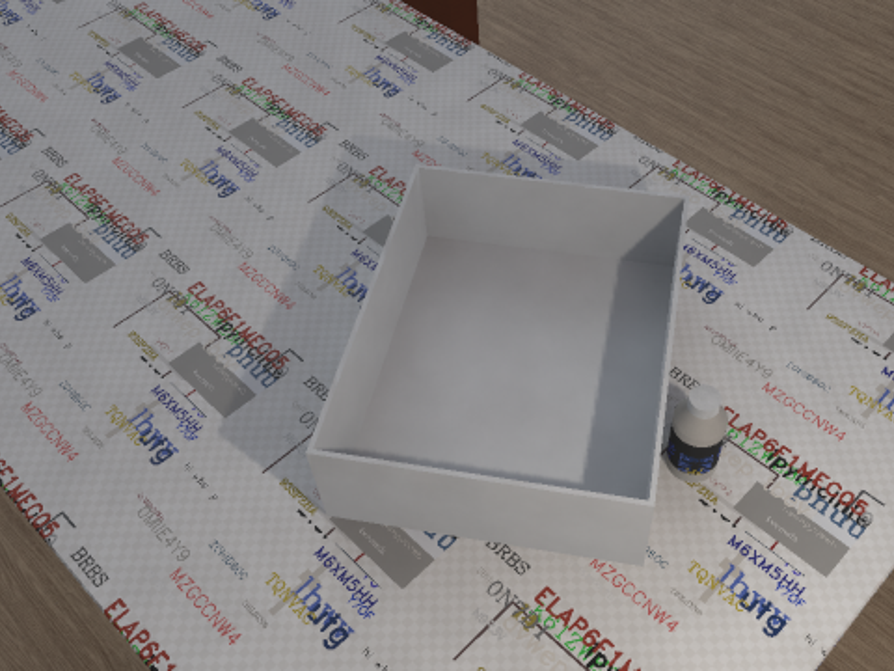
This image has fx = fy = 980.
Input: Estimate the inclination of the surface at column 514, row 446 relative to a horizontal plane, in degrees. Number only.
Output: 0
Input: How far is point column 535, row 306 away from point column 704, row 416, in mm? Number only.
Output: 281
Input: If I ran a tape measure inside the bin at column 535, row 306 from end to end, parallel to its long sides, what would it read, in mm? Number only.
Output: 376
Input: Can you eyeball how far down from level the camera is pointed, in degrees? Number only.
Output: 51
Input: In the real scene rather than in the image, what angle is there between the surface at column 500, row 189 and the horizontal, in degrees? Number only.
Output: 90
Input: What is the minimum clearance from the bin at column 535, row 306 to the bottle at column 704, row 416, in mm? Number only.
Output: 9
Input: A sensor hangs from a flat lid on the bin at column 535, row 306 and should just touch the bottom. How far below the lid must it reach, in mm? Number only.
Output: 107
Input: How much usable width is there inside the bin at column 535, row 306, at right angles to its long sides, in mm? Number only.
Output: 296
